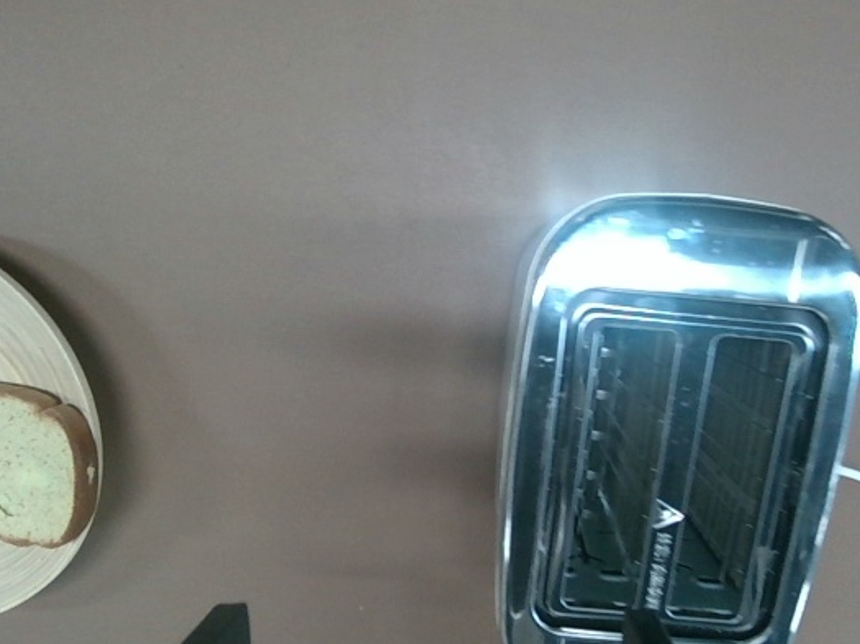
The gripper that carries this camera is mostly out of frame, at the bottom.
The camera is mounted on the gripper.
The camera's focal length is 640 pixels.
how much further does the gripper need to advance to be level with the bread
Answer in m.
0.277 m.

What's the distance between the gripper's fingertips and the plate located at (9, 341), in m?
0.445 m.

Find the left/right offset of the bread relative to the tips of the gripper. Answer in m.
Left 0.305 m.

